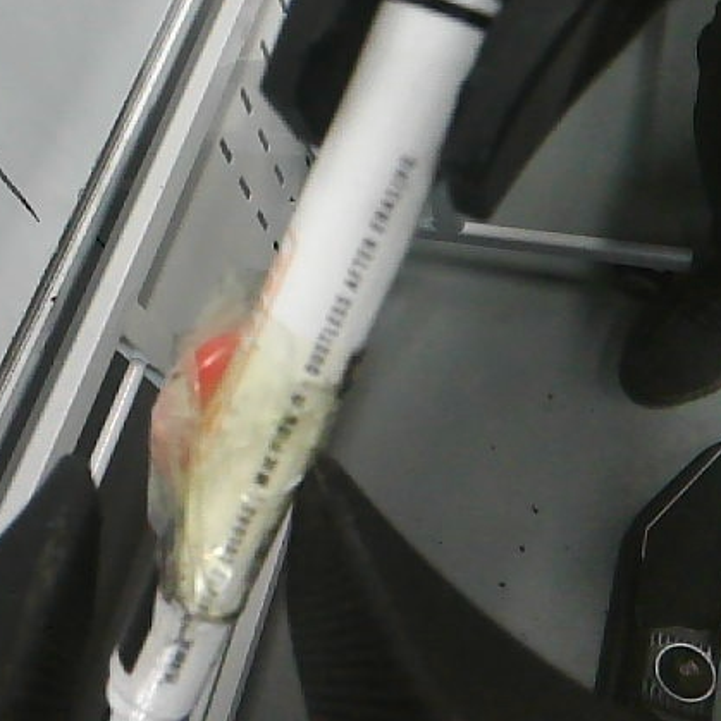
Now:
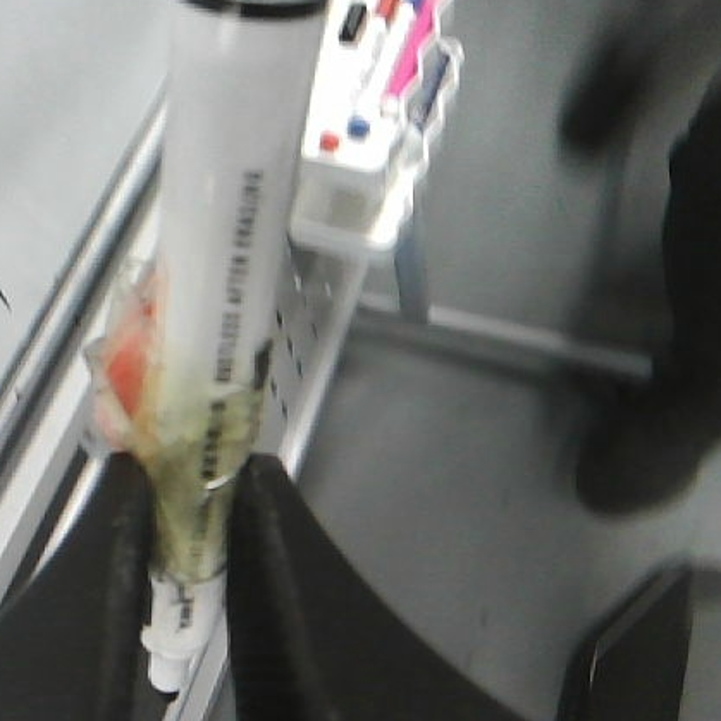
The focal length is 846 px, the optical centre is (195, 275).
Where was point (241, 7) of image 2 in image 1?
moved
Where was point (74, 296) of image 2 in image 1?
[100, 208]
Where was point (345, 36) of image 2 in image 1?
out of view
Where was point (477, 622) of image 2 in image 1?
[526, 517]
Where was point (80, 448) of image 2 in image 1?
[118, 353]
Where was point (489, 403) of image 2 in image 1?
[529, 308]
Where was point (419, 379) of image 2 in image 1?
[457, 290]
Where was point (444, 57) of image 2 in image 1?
out of view
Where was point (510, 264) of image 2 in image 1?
[544, 168]
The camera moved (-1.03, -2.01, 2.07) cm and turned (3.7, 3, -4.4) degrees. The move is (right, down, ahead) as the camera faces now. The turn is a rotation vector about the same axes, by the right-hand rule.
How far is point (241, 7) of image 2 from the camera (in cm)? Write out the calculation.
Same point in image 1: it moved, so can't triangulate
Estimated depth: about 7.8 cm
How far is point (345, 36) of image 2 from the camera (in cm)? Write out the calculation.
Same point in image 1: out of view, so can't triangulate
Estimated depth: about 61.7 cm
